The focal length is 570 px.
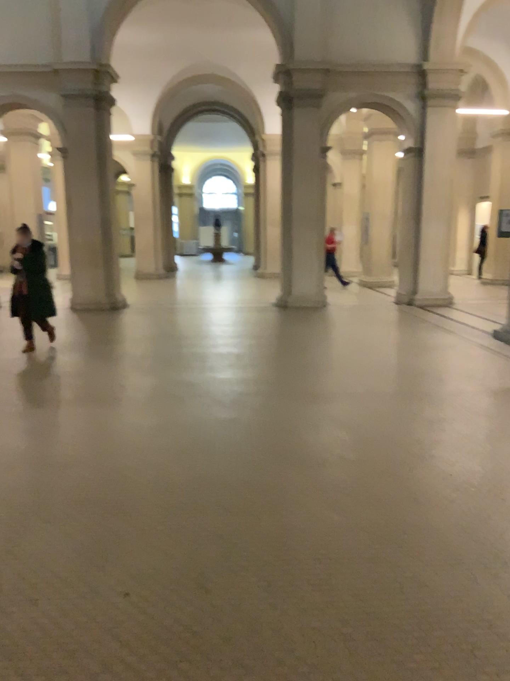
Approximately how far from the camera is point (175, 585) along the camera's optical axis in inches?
98.1

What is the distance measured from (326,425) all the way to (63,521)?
215cm

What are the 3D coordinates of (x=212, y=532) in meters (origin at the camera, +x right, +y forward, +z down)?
(-0.21, 2.92, 1.02)

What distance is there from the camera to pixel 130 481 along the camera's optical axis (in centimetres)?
349

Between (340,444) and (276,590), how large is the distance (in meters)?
1.74

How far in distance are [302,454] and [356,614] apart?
1.63 m

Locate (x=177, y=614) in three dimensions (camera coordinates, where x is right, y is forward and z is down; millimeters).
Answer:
(-308, 2309, 1140)

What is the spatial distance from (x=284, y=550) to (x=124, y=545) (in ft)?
2.57

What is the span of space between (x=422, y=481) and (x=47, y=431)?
276 centimetres

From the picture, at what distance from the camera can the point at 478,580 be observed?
254 cm

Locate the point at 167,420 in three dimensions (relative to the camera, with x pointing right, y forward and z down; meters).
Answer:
(-0.70, 4.58, 0.70)

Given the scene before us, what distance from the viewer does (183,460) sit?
3811 millimetres

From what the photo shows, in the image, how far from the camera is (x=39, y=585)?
2.51 metres

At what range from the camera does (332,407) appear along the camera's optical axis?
4898 millimetres

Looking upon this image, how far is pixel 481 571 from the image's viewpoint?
8.54 ft

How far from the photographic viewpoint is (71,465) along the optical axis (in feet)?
12.2

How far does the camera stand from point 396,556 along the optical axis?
2709 mm
